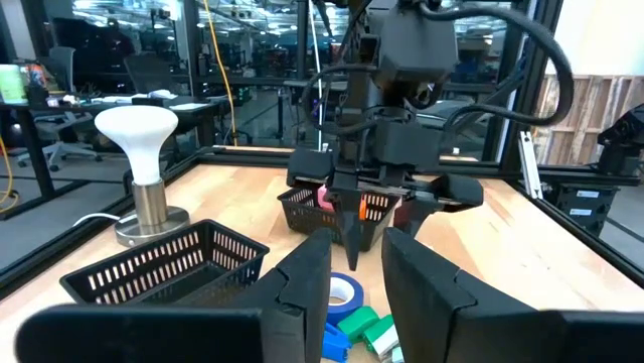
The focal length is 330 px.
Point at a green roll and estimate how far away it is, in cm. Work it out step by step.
Location: (358, 322)
Endpoints: (346, 333), (373, 309)
Span in the image = √((373 - 346)² + (333 - 309)²) = 36 px
Real span ≈ 3.5 cm
Depth = focal length × real span / span in the image = 330 × 3.5 / 36 = 32.1 cm
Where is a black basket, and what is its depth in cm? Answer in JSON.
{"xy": [191, 268], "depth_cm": 38.8}
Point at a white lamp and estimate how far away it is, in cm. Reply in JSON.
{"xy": [137, 126], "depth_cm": 39.7}
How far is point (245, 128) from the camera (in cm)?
365.5
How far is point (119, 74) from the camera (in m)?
3.311
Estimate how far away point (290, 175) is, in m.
0.300
